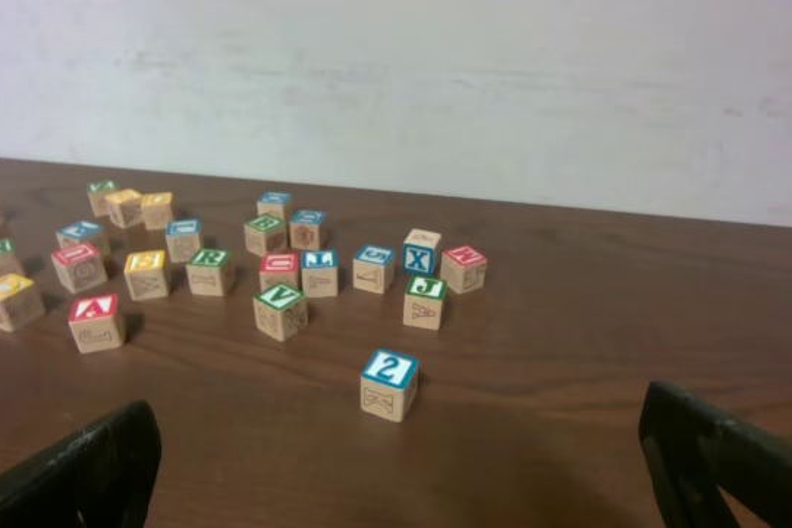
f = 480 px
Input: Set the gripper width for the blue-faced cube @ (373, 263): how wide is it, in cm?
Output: about 3.6 cm
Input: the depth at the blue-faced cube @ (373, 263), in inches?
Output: about 16.3 in
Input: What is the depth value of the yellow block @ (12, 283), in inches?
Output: about 14.5 in
